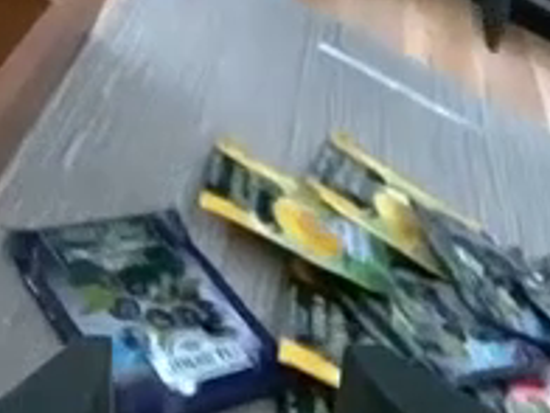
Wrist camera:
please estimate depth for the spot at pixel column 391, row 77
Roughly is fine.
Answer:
508 millimetres
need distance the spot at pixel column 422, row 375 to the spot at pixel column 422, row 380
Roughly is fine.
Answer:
3 millimetres
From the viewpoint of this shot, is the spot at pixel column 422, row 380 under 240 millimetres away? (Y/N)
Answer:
Y
